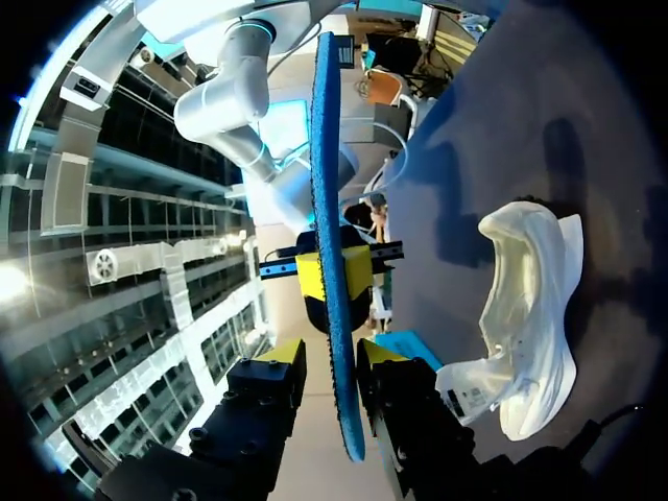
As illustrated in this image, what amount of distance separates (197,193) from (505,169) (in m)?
6.61

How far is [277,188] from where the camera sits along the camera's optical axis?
1.145 feet

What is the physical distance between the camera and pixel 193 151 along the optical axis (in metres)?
4.70

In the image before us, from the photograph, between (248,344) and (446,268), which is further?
(248,344)

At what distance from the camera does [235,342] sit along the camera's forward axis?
6007 mm

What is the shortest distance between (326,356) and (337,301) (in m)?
2.70

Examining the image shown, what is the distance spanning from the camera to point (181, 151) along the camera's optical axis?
4.20 m

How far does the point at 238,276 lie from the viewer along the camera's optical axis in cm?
686.4

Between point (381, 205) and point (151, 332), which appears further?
point (151, 332)

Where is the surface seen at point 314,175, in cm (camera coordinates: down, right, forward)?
(-3.0, -0.7, 7.9)

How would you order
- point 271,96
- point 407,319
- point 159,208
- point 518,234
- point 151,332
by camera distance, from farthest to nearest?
point 159,208, point 151,332, point 271,96, point 407,319, point 518,234

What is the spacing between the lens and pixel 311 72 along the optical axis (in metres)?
1.85

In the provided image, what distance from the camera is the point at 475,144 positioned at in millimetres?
292

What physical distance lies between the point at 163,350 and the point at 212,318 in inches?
67.36

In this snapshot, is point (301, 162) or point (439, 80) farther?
point (439, 80)

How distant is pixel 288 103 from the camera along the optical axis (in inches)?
59.64

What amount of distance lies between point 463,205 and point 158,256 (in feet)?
15.74

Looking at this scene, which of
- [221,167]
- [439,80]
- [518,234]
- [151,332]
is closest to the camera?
[518,234]

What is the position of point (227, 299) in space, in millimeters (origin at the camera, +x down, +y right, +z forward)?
(1148, -2801, 5353)

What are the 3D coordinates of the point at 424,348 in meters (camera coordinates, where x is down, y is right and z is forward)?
(0.274, 0.274, 0.578)

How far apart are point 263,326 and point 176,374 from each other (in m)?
3.47

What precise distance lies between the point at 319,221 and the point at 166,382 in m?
5.43

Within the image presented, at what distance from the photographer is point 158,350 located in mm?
2832
